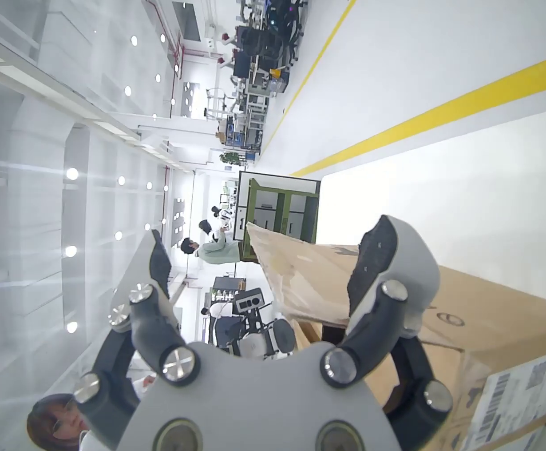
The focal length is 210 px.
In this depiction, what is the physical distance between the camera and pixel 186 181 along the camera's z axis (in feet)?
23.757

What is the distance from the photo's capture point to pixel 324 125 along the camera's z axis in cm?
224.9

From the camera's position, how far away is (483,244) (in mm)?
250

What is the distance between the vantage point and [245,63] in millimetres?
3844

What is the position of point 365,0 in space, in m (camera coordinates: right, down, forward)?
(0.773, -1.866, 1.561)

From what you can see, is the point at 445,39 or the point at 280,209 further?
the point at 280,209

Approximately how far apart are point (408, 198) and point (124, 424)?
43.8 cm

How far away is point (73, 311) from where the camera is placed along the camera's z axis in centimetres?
420.4

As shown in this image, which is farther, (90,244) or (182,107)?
(182,107)

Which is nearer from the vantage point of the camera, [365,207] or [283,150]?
[365,207]

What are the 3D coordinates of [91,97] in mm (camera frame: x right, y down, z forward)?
(-3634, -2552, 3814)

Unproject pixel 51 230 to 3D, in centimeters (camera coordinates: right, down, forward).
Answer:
(-415.2, 10.8, 362.3)

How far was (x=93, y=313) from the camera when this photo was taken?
4.519 meters

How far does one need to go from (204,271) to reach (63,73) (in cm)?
576.9

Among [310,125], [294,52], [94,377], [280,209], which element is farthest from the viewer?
[294,52]

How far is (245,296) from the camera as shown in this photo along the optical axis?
1.582 feet

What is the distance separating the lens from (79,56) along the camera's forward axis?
10.930 ft

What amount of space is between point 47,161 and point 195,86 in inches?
186.06

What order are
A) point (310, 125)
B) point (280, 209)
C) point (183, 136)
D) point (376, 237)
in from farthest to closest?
point (183, 136)
point (310, 125)
point (280, 209)
point (376, 237)

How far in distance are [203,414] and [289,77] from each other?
4.747 meters

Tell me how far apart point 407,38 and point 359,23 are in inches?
30.56

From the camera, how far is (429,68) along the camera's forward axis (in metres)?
1.010

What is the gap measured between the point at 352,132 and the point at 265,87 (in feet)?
11.325
